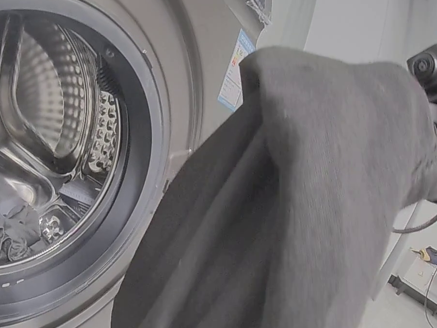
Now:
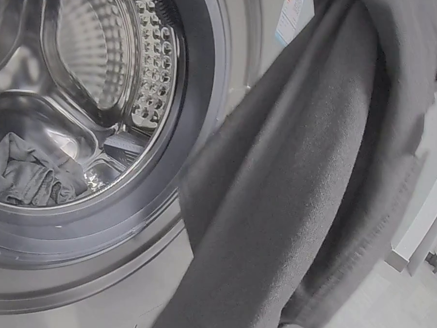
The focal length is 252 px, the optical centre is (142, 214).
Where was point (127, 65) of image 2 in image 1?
[83, 118]
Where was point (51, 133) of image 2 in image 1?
[7, 181]
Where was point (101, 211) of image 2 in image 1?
[48, 269]
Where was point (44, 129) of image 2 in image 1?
[0, 178]
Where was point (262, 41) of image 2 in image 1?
[204, 107]
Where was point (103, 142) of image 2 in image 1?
[58, 190]
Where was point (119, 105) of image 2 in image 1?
[74, 154]
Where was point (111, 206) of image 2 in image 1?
[59, 264]
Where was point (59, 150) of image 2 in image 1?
[16, 195]
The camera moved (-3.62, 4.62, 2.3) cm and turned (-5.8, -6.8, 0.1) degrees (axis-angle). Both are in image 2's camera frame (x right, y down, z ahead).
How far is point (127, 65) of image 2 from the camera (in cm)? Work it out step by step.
In image 1: (83, 118)
Lens distortion: too large to triangulate
Depth by eye ≈ 50.0 cm
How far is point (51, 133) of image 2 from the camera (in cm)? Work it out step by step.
In image 1: (7, 181)
Lens distortion: too large to triangulate
Depth by eye ≈ 48.8 cm
